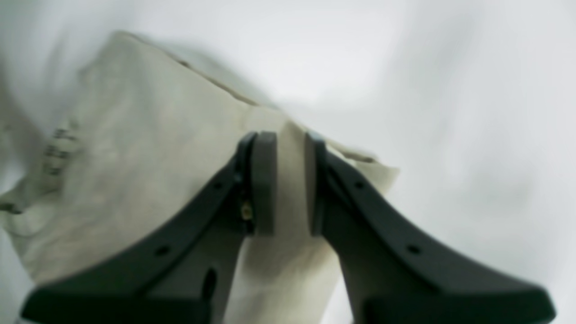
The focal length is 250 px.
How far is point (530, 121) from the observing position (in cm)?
14.6

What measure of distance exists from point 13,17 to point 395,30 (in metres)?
0.333

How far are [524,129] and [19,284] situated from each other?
0.387 meters

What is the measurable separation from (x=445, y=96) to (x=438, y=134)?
25 millimetres

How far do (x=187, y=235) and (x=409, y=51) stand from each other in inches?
6.81

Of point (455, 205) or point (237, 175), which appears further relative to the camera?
point (455, 205)

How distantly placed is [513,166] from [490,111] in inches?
1.39

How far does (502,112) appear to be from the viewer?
15.0 centimetres

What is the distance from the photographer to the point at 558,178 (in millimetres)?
141

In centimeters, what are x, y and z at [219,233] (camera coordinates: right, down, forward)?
(-2.1, 2.2, 7.6)

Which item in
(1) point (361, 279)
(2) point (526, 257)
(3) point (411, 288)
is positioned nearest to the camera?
(3) point (411, 288)

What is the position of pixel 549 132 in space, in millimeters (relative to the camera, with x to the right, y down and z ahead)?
(155, -18, 144)

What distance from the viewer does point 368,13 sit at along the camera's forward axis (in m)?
0.170

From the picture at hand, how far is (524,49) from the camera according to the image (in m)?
0.149

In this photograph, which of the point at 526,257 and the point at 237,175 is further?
the point at 526,257

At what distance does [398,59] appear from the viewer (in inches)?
6.48

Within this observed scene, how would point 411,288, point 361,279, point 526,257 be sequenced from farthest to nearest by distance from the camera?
point 526,257
point 361,279
point 411,288

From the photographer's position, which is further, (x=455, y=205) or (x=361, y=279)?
(x=455, y=205)

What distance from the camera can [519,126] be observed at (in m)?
0.147

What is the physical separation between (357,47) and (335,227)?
0.446 feet

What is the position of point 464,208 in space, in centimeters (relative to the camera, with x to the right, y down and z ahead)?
(10.7, 2.8, 14.9)

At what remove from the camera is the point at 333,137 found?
16.8 cm

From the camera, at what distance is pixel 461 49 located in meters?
0.157
